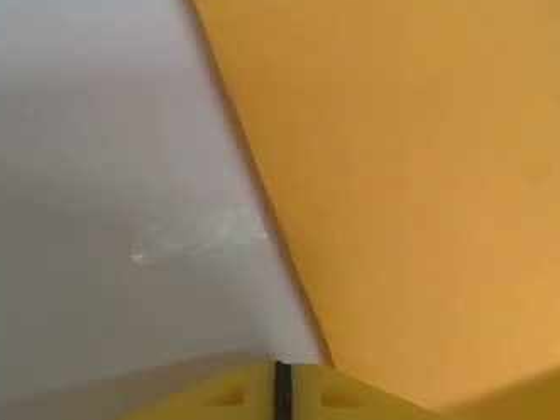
Input: Say the depth of the point at (225, 112). No need to be exact.
Output: ~98 mm.
Input: Find the depth of the sheet at pixel (481, 83). No need to be exact.
Output: ~111 mm.
Input: Compute the norm of the vector from the point at (210, 200) to the sheet at pixel (481, 83). No need to be exact.
Output: ~50 mm.
Input: Given the point at (384, 271) and the point at (349, 412), return the one farther from the camera.
Output: The point at (384, 271).
Input: How far apart are the point at (349, 412) and the point at (384, 271) in real space, point to point? No need to be exact.
Output: ~32 mm.
Input: Please tell me the depth of the point at (105, 395) as seen from the camera. No need to be exact.
Output: ~91 mm.
Input: I want to know how far the point at (210, 200) is from the camera. No need to be exact.
Output: ~97 mm.
